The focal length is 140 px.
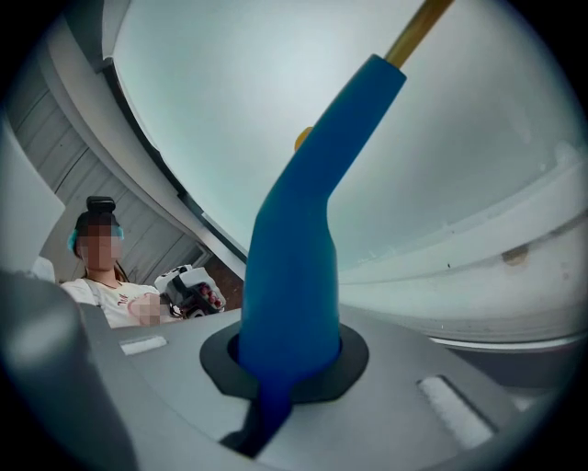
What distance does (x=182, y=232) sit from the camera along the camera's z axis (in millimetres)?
2298

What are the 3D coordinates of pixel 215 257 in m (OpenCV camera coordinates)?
(-1.920, 0.662, 3.183)

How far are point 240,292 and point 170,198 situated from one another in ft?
8.06

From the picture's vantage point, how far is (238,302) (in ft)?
9.44

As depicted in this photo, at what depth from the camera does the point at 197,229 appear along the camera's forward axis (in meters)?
2.24

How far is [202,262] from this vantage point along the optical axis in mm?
2889

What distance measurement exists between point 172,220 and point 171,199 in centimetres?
47.1

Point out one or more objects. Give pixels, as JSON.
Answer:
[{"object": "glass", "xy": [276, 83]}]

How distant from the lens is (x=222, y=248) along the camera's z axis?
7.323 ft

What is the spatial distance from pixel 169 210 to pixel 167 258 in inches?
57.27

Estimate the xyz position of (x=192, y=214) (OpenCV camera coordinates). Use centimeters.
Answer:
(-160.3, -25.8, 194.1)

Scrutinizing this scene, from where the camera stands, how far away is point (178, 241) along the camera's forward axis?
2322 millimetres

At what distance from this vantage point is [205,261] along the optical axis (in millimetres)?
2980

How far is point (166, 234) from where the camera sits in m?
1.96

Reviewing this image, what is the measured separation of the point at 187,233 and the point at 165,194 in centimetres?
106.5
